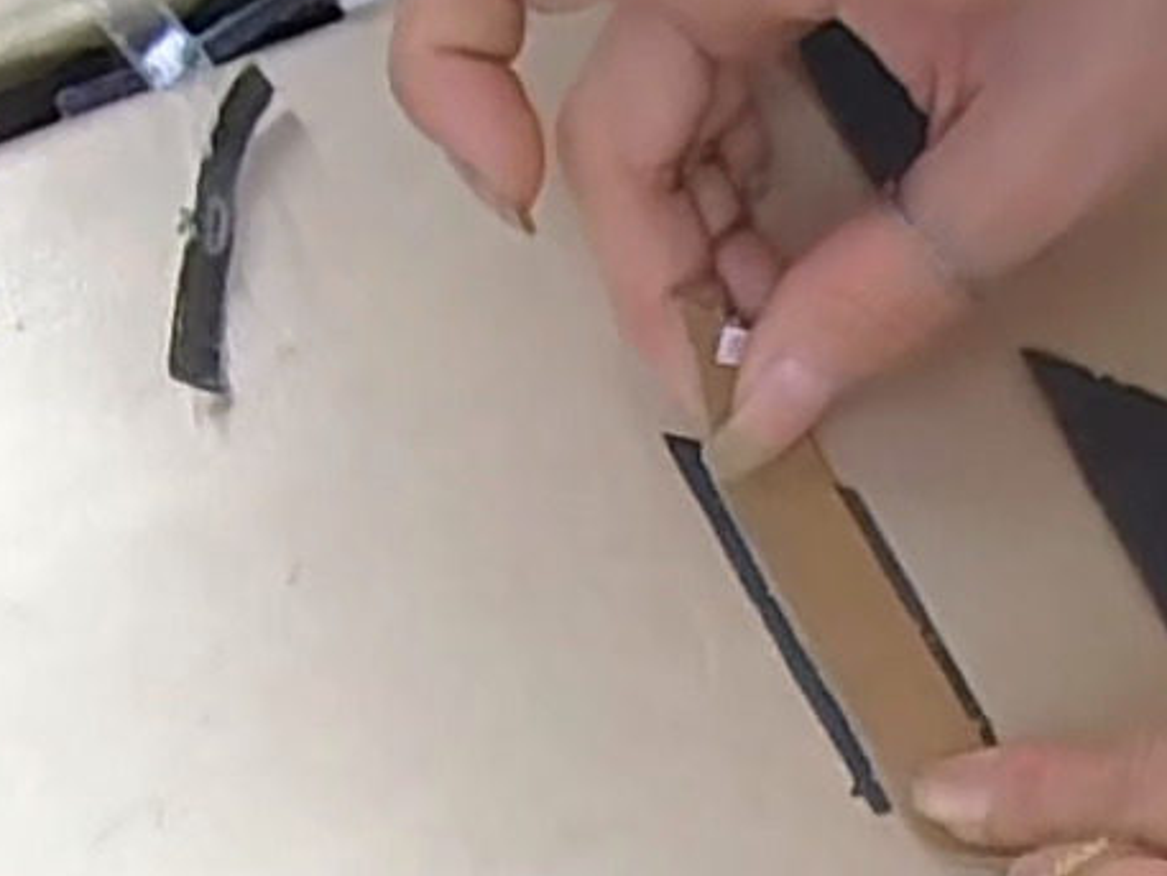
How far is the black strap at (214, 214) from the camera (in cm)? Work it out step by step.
Edges: (243, 68), (193, 394)
Physical size ≈ 5.1 cm
Size in the image = √((243 − 193)² + (394 − 68)²) = 330 px
Focal length ≈ 1740 px
Distance from the camera = focal length × physical size ÷ size in the image = 1740 × 5.1 ÷ 330 = 26.9 cm
